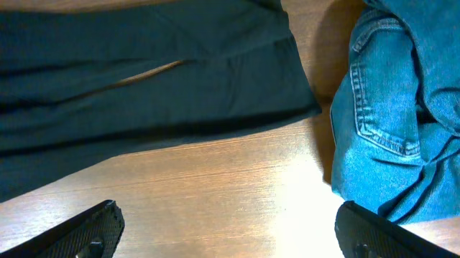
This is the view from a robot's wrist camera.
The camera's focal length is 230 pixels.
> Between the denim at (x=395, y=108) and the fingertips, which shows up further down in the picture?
The fingertips are further down in the picture.
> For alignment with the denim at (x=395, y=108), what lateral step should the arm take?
Approximately 18.5 cm right.
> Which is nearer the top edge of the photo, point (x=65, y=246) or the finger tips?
The finger tips are nearer the top of the photo than point (x=65, y=246).
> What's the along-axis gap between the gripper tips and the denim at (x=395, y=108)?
17.2 cm.
